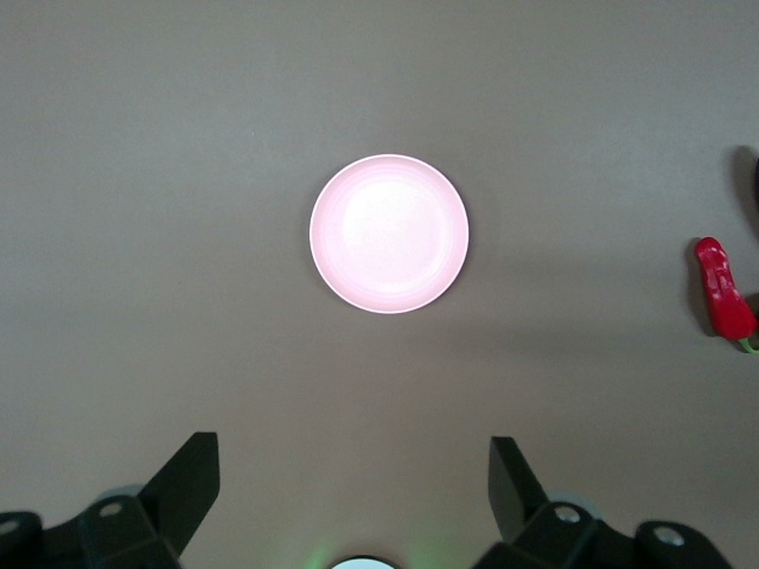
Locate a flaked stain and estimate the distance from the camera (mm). I can't tell, because I don't see any flaked stain.
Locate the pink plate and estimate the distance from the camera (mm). (389, 234), 586 mm
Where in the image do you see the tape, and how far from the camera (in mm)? The camera can't see the tape from here.
